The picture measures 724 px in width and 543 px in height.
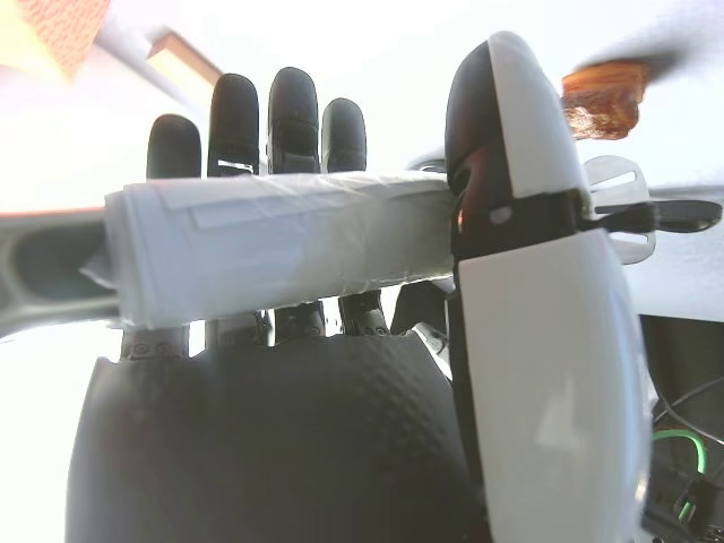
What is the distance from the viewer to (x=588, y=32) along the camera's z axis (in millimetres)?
178

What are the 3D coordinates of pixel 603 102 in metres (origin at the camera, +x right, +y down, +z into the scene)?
(0.128, -0.101, 0.186)

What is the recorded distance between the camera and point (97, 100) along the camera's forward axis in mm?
307

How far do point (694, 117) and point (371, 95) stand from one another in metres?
0.21

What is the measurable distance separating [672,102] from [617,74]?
48 mm

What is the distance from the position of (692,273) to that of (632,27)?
13.98 inches

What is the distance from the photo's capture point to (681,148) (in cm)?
23.2

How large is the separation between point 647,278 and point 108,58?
62.9 centimetres

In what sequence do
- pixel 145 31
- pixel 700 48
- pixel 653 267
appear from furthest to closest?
pixel 653 267 > pixel 145 31 > pixel 700 48

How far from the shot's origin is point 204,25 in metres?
0.24

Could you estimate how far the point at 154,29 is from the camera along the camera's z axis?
0.25m

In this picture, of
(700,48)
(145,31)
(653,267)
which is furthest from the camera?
(653,267)

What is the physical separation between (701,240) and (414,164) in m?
0.29

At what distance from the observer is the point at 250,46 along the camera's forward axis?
249mm

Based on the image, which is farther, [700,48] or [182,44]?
[182,44]

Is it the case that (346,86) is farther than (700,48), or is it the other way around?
(346,86)

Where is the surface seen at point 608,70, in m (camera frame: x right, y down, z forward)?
(0.134, -0.122, 0.189)

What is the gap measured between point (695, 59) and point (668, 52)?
0.048ft

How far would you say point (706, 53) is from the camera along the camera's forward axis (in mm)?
170

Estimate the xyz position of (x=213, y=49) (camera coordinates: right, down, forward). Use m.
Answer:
(-0.111, -0.179, 0.258)

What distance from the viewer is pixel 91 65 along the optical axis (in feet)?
0.93

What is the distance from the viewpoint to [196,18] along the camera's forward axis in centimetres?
23.3
